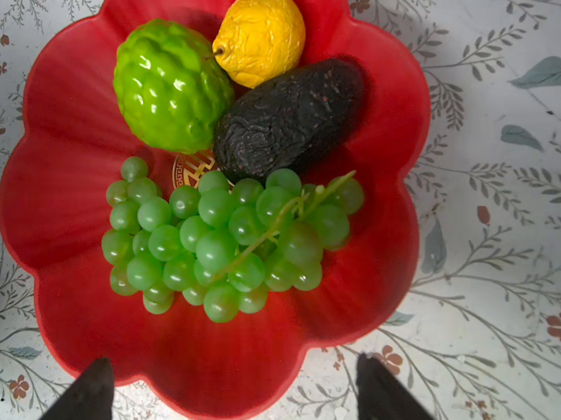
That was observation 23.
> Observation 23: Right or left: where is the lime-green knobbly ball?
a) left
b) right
a)
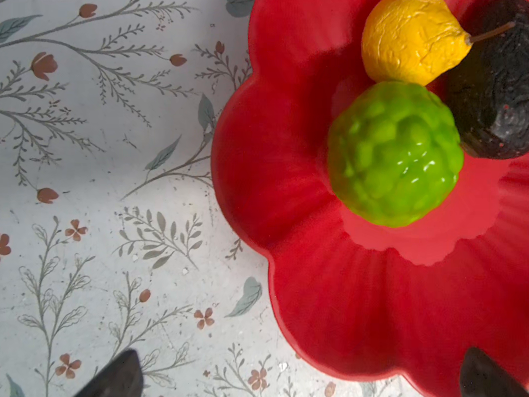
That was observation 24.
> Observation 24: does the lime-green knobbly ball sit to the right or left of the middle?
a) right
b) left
a)
